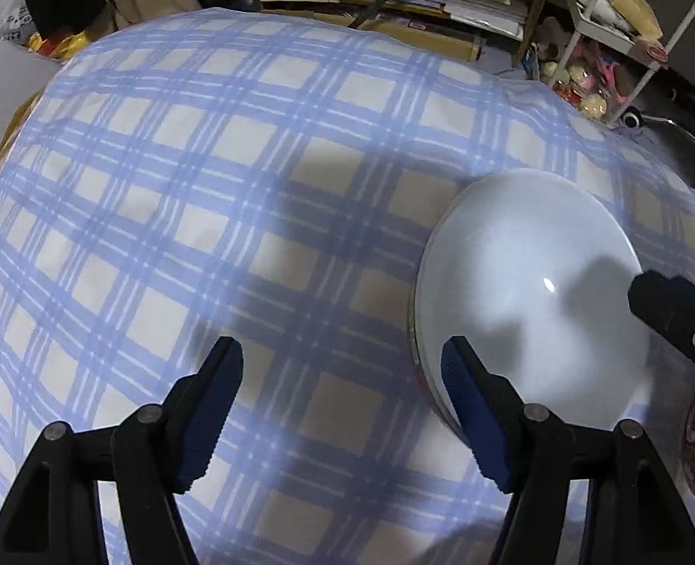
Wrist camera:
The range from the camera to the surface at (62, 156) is 0.186m.
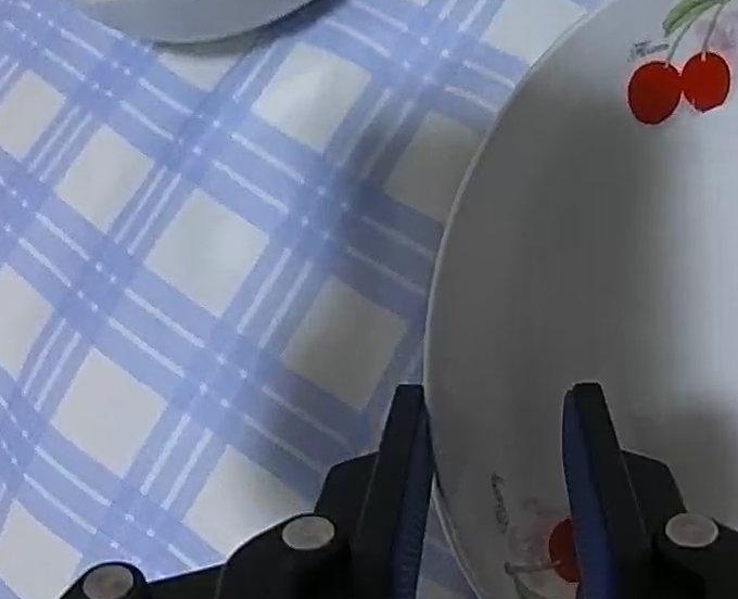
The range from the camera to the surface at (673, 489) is 0.085m.
